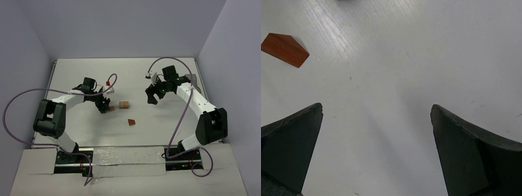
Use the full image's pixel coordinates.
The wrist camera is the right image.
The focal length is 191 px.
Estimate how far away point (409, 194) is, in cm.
29.8
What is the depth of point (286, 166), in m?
0.096
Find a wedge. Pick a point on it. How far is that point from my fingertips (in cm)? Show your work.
Where the fingertips would meet: pixel (375, 108), depth ≈ 14.9 cm
Wedge: pixel (283, 49), depth ≈ 26.2 cm
Ahead = object depth - fingertip depth = 26.2 - 14.9 = 11.3 cm
Right of the fingertips ≈ -13.2 cm
Down from the fingertips ≈ -6.7 cm
Total distance = √(ahead² + right² + down²) = √(11.3² + (-13.2)² + (-6.7)²) = 18.6 cm
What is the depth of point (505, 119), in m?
0.256
